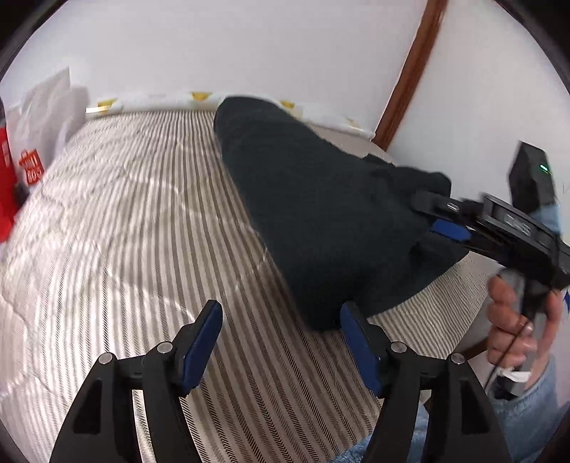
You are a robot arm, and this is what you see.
farthest of the striped bed cover at (x=150, y=221) and the spot at (x=259, y=66) = the spot at (x=259, y=66)
depth to the spot at (x=398, y=131) = 0.70 m
lens-to-spot at (x=270, y=303) distance = 0.17 m
the spot at (x=210, y=385) range from camera = 0.11 m
depth at the spot at (x=445, y=230) = 0.19 m
